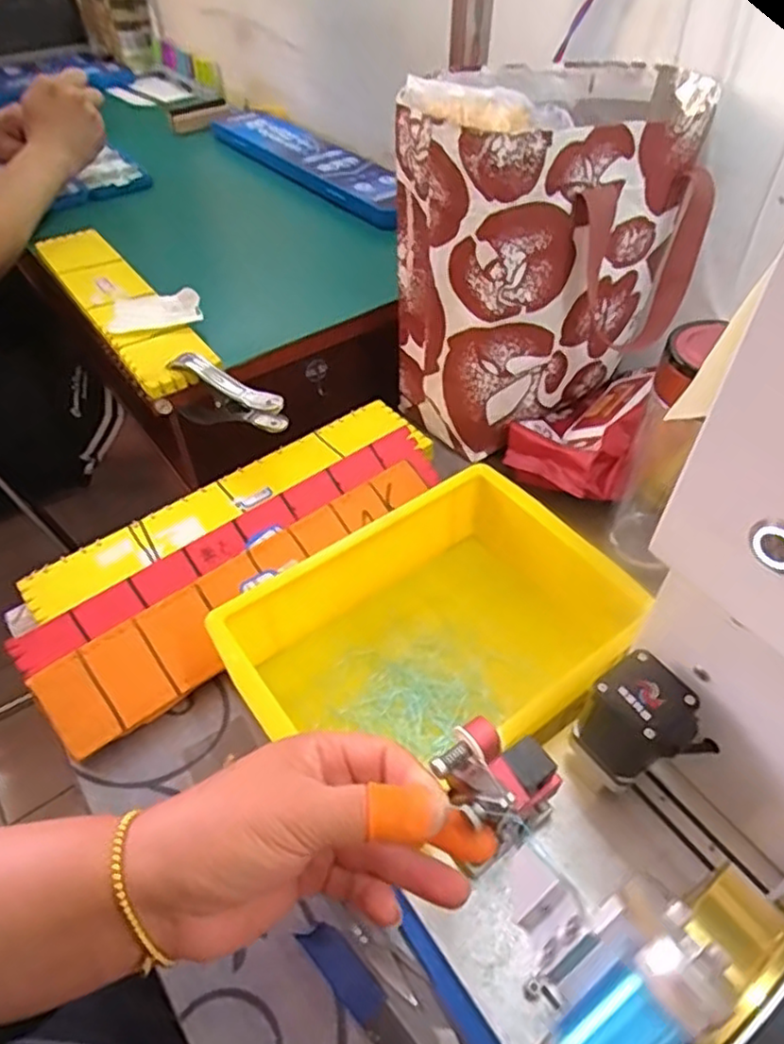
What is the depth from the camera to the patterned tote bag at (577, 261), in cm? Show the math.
Edges: (485, 66), (485, 458)
True span across the line of sight ~ 32.8 cm
Apparent span = 458 - 66 = 392 px
Focal length ~ 660 px
Distance from the camera = focal length * true span / apparent span = 660 * 32.8 / 392 = 55.2 cm
